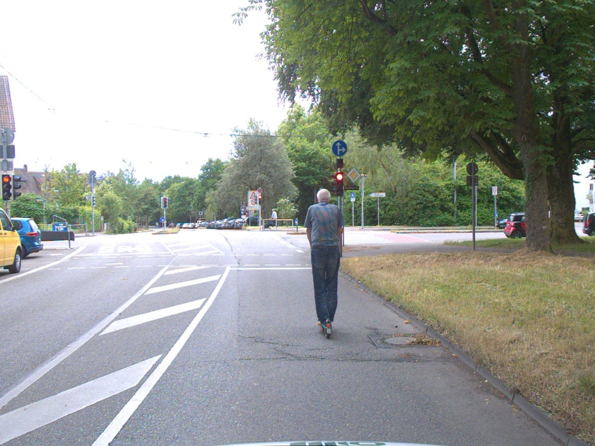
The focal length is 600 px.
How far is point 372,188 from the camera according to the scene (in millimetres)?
58858

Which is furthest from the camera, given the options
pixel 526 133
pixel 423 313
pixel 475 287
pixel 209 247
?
pixel 209 247

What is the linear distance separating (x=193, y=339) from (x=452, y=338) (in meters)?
3.25

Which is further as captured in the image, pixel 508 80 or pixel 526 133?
pixel 508 80

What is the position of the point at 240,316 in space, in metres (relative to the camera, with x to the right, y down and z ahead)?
(-0.92, 1.42, 9.58)

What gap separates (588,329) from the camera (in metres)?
6.37

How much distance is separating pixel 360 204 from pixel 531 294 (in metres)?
47.1

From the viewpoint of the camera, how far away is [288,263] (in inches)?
805

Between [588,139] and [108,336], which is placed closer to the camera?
[108,336]

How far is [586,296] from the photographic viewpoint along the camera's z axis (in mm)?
8269

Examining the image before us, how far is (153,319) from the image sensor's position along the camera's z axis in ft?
30.6

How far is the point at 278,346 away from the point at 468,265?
273 inches

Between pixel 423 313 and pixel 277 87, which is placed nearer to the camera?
pixel 423 313

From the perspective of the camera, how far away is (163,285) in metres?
14.0

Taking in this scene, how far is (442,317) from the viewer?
7.95 m

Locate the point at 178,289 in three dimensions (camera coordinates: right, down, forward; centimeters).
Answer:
(-262, 141, 1329)

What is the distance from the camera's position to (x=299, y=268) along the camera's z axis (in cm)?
1858

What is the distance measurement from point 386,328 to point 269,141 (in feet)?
183

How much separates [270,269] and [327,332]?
10.4 m

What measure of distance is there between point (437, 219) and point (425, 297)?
4494 cm

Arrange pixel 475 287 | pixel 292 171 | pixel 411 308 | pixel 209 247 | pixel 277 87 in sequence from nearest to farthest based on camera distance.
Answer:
pixel 411 308 → pixel 475 287 → pixel 277 87 → pixel 209 247 → pixel 292 171

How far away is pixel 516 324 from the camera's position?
6949 millimetres

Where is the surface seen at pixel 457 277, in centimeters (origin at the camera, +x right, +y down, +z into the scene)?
(305, 98, 1142)
